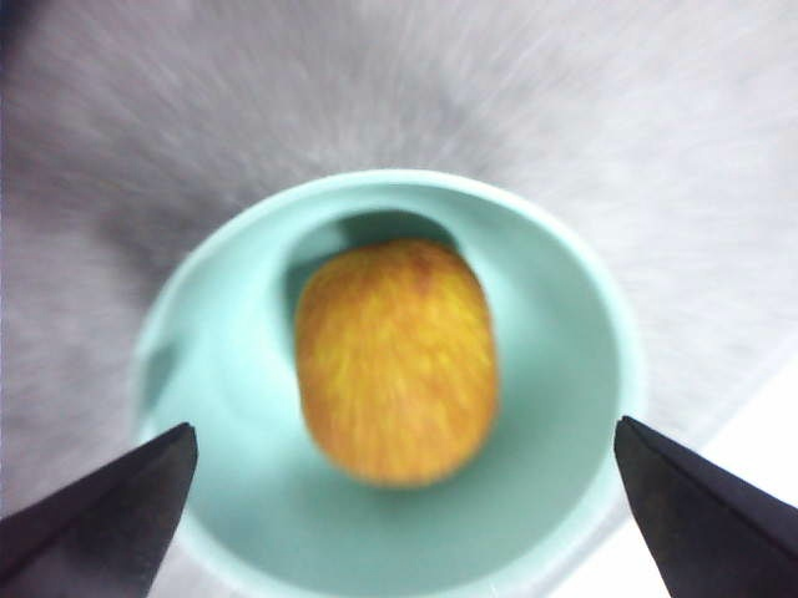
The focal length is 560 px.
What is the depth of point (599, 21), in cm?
16.7
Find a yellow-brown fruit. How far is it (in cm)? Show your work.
Pixel: (397, 361)
Opposite edges: (381, 245), (411, 485)
Span in the image = √((411 − 381)² + (485 − 245)²) = 242 px
Physical span ≈ 6.8 cm
Distance = focal length × physical span ÷ span in the image = 560 × 6.8 ÷ 242 = 15.7 cm
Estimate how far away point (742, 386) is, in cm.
21.3
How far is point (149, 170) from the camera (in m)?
0.17
